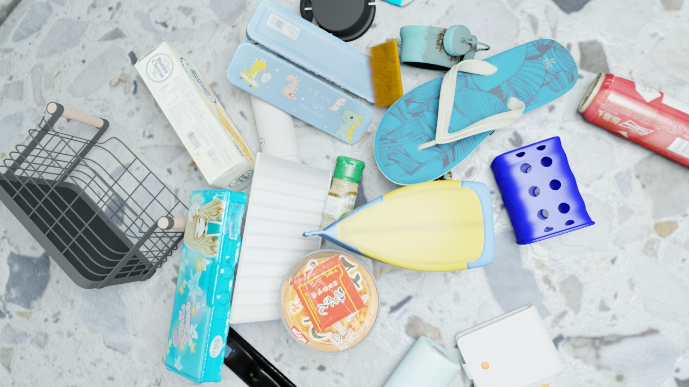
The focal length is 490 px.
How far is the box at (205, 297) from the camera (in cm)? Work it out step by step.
Opposite edges: (221, 189), (193, 381)
Physical size ≈ 25.4 cm
Size in the image = √((221 - 193)² + (381 - 189)²) = 194 px
Distance from the camera = focal length · physical size / size in the image = 490 · 25.4 / 194 = 64.2 cm
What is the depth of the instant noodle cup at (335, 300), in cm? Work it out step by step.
Opposite edges: (329, 249), (329, 352)
Physical size ≈ 13.4 cm
Size in the image = 352 - 249 = 103 px
Distance from the camera = focal length · physical size / size in the image = 490 · 13.4 / 103 = 63.7 cm
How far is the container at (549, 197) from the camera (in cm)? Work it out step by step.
Opposite edges: (525, 146), (556, 236)
Physical size ≈ 12.0 cm
Size in the image = √((556 - 525)² + (236 - 146)²) = 95 px
Distance from the camera = focal length · physical size / size in the image = 490 · 12.0 / 95 = 61.9 cm
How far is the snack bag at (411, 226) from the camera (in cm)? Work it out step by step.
Opposite edges: (302, 234), (493, 234)
Physical size ≈ 23.0 cm
Size in the image = 493 - 302 = 191 px
Distance from the camera = focal length · physical size / size in the image = 490 · 23.0 / 191 = 59.0 cm
